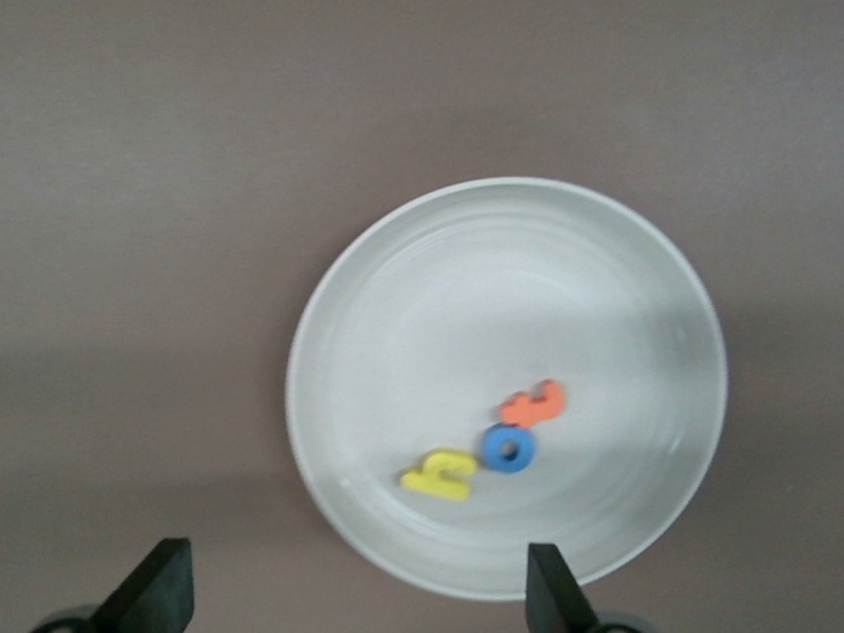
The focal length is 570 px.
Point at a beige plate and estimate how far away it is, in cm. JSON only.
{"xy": [487, 301], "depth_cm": 27.1}
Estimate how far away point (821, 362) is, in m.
0.276
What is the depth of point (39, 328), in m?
0.282
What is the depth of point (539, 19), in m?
0.252
